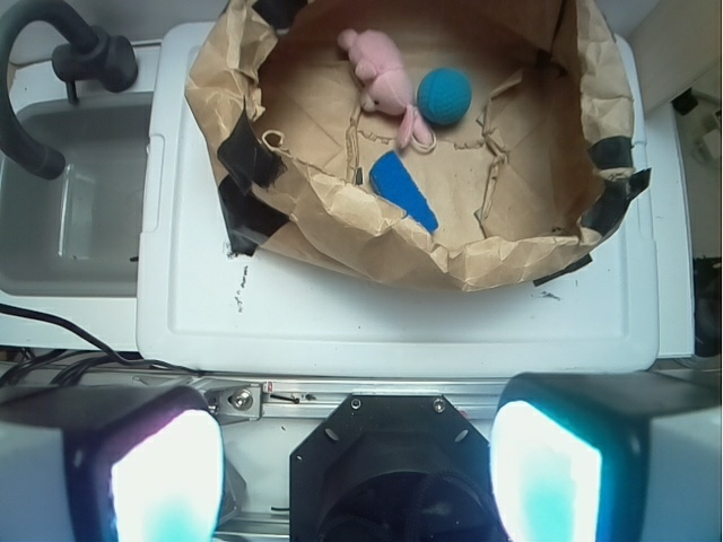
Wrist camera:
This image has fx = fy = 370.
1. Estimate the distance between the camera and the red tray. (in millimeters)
I can't answer that: there isn't a red tray in the photo.
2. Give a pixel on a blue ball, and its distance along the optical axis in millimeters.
445,94, 266 millimeters
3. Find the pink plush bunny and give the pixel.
383,70
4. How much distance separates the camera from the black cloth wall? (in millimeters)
I can't answer that: there isn't a black cloth wall in the photo.
